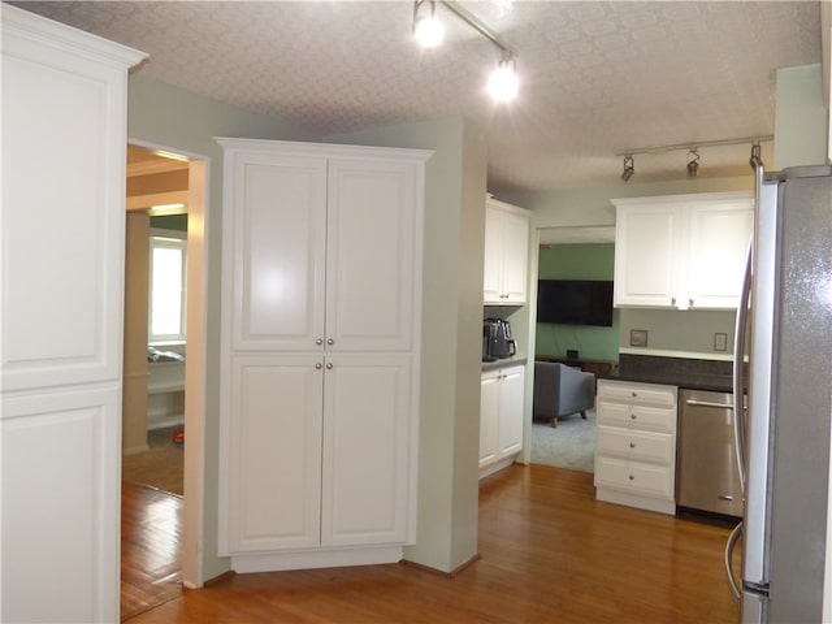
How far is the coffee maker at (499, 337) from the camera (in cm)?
521.5
